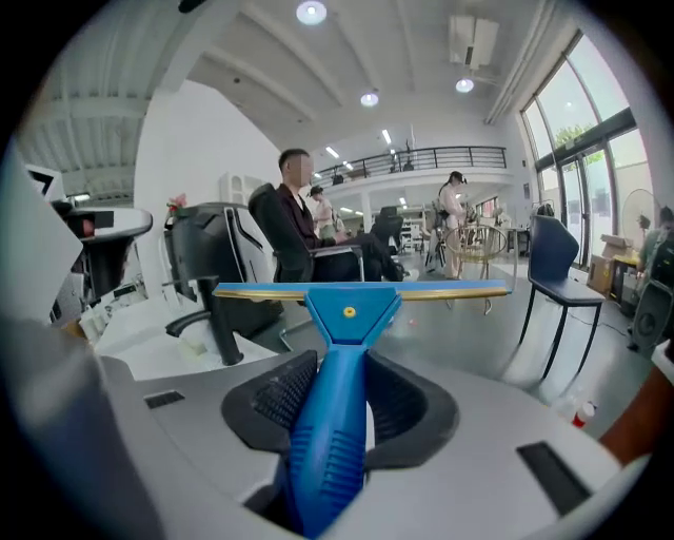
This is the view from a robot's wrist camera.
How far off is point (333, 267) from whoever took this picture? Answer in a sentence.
The camera is 0.90 metres from point (333, 267).
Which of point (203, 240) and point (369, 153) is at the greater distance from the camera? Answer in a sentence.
Point (369, 153) is the farther one.
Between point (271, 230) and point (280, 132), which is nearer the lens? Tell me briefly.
Point (271, 230), by the look of it.
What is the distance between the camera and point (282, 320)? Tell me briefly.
About 1.52 metres.
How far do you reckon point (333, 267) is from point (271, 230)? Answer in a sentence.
My estimate is 0.41 metres.
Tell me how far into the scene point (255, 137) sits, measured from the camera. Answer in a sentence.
Point (255, 137) sits about 2.43 metres away.
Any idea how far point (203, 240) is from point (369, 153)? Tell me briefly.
Somewhere around 7.18 metres.
